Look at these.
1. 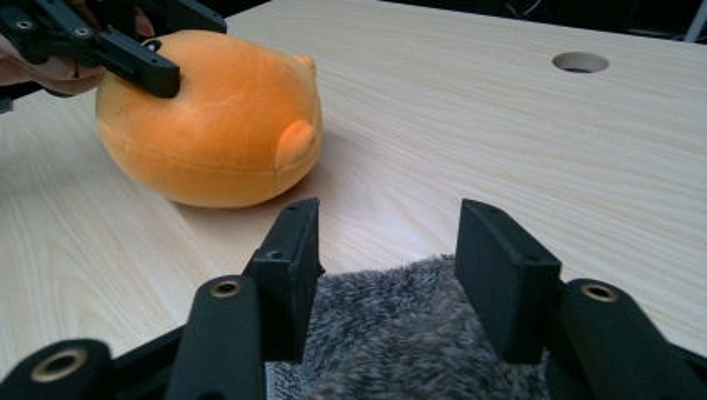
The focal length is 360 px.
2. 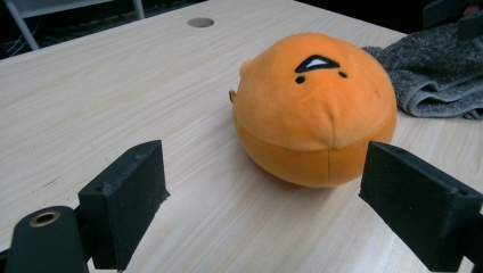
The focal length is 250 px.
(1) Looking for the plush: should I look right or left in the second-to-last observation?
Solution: left
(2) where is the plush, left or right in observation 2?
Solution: right
